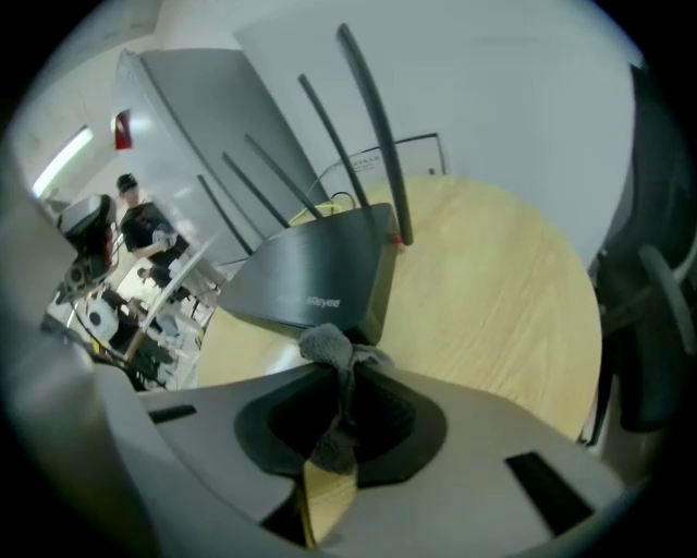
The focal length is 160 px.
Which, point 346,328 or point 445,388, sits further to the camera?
point 346,328

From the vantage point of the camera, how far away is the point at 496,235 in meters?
0.149

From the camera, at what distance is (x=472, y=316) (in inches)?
4.45

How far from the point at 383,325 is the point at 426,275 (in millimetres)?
68

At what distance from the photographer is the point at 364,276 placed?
12.7 centimetres

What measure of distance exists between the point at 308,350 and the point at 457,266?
0.511ft

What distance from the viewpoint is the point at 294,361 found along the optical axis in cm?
15.2

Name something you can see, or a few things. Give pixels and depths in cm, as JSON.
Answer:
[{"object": "grey cloth", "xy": [323, 344], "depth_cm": 10.2}]

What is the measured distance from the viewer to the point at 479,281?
12.8 centimetres

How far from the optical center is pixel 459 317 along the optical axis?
0.385 ft

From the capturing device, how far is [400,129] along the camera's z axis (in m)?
0.307

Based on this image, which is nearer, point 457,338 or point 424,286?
point 457,338

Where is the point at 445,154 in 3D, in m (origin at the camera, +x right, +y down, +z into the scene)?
(0.229, -0.290, 0.298)

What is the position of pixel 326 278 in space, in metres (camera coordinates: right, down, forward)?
(-0.019, 0.000, 0.144)

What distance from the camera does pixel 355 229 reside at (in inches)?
7.10

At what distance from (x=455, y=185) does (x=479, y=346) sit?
287 mm

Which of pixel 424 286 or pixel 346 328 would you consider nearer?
pixel 346 328

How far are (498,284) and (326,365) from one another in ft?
0.514
